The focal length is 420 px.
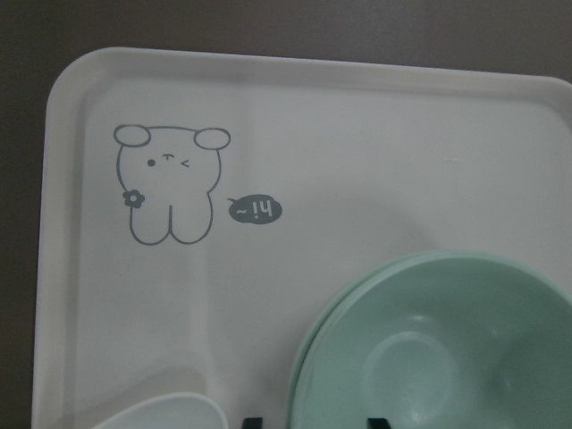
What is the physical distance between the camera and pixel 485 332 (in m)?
0.21

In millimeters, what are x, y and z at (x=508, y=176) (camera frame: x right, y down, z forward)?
(132, -24, 248)

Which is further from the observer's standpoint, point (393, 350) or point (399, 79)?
point (399, 79)

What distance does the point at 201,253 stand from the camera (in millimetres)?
219

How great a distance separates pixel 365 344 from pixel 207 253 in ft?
0.30

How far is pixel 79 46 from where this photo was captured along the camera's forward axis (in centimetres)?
21.9

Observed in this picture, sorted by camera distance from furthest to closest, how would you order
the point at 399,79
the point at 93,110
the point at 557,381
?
the point at 399,79, the point at 93,110, the point at 557,381

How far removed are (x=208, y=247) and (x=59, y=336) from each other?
84mm

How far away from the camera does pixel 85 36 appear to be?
220 mm

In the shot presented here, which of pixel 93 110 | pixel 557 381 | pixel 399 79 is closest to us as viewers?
pixel 557 381

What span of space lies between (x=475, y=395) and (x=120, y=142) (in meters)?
0.23

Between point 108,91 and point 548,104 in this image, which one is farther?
point 548,104

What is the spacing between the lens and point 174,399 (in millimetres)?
199

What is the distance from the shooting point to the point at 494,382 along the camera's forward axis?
21.2cm

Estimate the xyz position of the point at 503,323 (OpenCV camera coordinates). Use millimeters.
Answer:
(106, 52, 202)

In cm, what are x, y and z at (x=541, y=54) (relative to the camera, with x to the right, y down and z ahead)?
(15.9, -10.1, 25.9)

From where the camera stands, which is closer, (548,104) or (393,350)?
(393,350)

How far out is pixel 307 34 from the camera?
0.780 ft

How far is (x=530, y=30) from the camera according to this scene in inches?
10.20

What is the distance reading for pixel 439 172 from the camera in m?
0.24

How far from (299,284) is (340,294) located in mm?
23

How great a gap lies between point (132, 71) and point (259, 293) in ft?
0.45

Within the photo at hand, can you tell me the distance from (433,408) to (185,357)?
0.428ft
